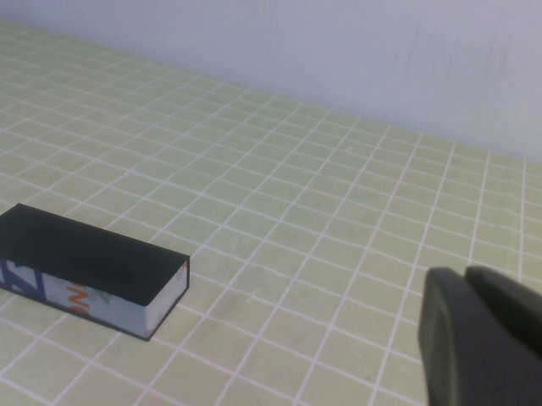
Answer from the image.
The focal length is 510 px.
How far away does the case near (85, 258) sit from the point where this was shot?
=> Its depth is about 16.5 inches.
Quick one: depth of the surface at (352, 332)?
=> I'd say 16.9 inches.
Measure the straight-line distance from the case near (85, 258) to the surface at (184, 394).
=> Best guess: 5.4 inches.
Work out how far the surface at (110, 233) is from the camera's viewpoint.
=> Close to 17.7 inches.
